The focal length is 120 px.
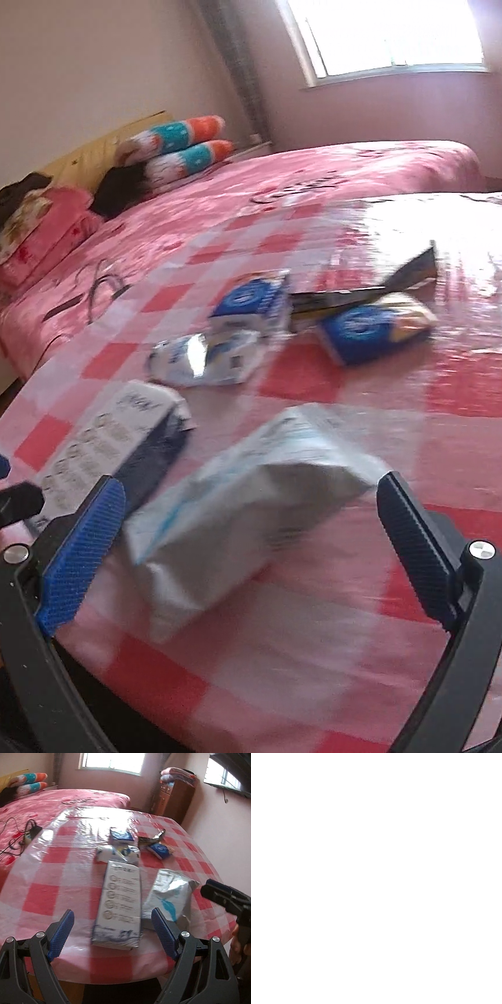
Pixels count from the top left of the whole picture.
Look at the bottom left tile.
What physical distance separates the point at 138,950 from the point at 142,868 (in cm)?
16.3

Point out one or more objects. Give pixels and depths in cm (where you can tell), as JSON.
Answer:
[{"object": "blue packet", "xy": [160, 849], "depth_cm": 29.5}, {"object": "long white carton", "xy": [121, 905], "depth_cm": 14.6}, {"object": "dark torn wrapper", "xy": [150, 839], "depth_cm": 30.5}, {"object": "bench", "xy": [36, 892], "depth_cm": 15.6}, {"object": "bed", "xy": [17, 817]}]

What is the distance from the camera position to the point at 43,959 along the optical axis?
4.2 centimetres

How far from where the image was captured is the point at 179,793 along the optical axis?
1.118 meters

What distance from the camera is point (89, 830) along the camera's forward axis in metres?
0.314

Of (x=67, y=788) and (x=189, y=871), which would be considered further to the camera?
(x=67, y=788)

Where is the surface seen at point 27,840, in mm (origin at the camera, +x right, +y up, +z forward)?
(-399, 161, 345)

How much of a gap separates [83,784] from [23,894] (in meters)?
2.890

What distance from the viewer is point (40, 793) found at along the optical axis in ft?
3.671

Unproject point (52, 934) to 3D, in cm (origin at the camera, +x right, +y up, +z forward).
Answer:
(-5.1, -4.1, 6.6)

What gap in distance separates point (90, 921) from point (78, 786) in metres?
2.984

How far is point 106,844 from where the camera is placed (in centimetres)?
28.1

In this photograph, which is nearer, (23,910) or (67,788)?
(23,910)

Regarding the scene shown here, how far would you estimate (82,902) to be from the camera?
17.0 cm

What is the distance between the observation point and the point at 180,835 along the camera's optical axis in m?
0.458

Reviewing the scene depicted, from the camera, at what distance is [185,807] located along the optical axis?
1.252 metres

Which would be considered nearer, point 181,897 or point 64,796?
point 181,897

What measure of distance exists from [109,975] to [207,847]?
112.4cm
